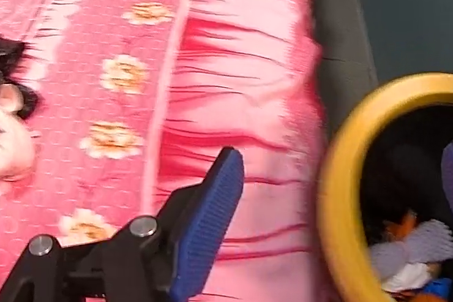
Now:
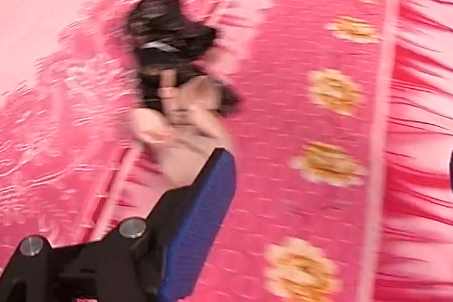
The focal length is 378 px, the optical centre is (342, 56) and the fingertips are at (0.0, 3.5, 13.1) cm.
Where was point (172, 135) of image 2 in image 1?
out of view
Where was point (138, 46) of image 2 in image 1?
out of view
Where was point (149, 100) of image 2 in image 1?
out of view
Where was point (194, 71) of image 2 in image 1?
[6, 82]
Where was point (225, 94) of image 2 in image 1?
[26, 96]
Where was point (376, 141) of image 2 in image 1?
[157, 111]
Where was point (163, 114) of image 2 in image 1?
out of view
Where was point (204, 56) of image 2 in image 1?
[17, 68]
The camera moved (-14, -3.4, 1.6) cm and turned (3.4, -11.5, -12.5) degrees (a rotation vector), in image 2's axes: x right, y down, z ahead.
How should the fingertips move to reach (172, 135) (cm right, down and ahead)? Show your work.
In image 1: out of view, so can't triangulate
Depth by eye ≈ 23.2 cm
Right of the camera ≈ -11.4 cm
Down from the camera ≈ 5.3 cm
From the fingertips = (right, down, depth) - fingertips = (-11.4, 5.3, 23.2) - (0.0, 3.5, 13.1) = (-11.4, 1.8, 10.1) cm
Would the fingertips close on that exact spot? no
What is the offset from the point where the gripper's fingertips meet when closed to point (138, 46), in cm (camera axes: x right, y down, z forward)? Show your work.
In image 1: out of view, so can't triangulate
Depth by eye ≈ 28.2 cm
Right of the camera ≈ -17.0 cm
Down from the camera ≈ -0.8 cm
From the fingertips = (right, down, depth) - fingertips = (-17.0, -0.8, 28.2) - (0.0, 3.5, 13.1) = (-17.0, -4.3, 15.1) cm
Would the fingertips close on that exact spot? no
